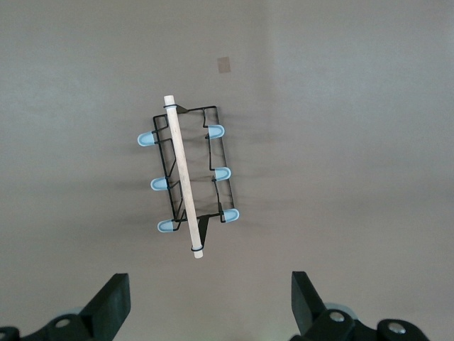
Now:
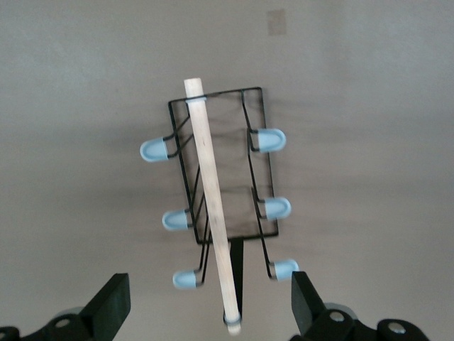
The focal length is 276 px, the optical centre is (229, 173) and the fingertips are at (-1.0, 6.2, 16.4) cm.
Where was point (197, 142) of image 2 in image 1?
[172, 131]
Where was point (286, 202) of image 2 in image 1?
[228, 170]
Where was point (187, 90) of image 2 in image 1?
[165, 101]
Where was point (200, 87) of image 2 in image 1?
[173, 100]
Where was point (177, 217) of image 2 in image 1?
[160, 181]
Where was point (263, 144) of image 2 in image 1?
[211, 134]
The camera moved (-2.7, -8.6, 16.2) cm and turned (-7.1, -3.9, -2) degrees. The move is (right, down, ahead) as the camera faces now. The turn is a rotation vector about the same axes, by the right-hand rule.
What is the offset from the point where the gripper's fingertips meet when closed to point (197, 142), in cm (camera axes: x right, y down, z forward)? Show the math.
Same point in image 1: (172, 131)
Lens distortion: small
Corrected for the turn = (172, 131) rotated by (7.1, 3.9, 2) degrees = (192, 94)
Parallax in y = 94 − 142 = -48 px
Pixels from centre = 94 − 173 = -79 px
Depth = (focal length × move down − pixels from centre × move ahead) ÷ parallax = (276 × (-8.6) − (-79) × 16.2) ÷ (-48) = (-2373.6 − (-1279.8)) ÷ (-48) = -1093.8 ÷ (-48) = 22.8 cm
Right of the camera = (x − centre x) × depth ÷ focal length = (197 − 229) × 22.8 ÷ 276 = -2.6 cm
Down from the camera = (y − centre y) × depth ÷ focal length = (142 − 173) × 22.8 ÷ 276 = -2.6 cm
From the fingertips = (right, down, depth) − fingertips = (-2.6, -2.6, 22.8) − (-1.0, 6.2, 16.4) = (-1.6, -8.8, 6.4) cm
Between the fingers? no
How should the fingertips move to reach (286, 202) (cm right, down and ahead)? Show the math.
Same point in image 1: (228, 170)
Lens distortion: small
Corrected for the turn = (228, 170) rotated by (7.1, 3.9, 2) degrees = (248, 136)
Parallax in y = 136 − 202 = -66 px
Pixels from centre = 136 − 173 = -37 px
Depth = (focal length × move down − pixels from centre × move ahead) ÷ parallax = (276 × (-8.6) − (-37) × 16.2) ÷ (-66) = (-2373.6 − (-599.4)) ÷ (-66) = -1774.2 ÷ (-66) = 26.9 cm
Right of the camera = (x − centre x) × depth ÷ focal length = (286 − 229) × 26.9 ÷ 276 = 5.6 cm
Down from the camera = (y − centre y) × depth ÷ focal length = (202 − 173) × 26.9 ÷ 276 = 2.8 cm
From the fingertips = (right, down, depth) − fingertips = (5.6, 2.8, 26.9) − (-1.0, 6.2, 16.4) = (6.6, -3.4, 10.5) cm
Between the fingers? no
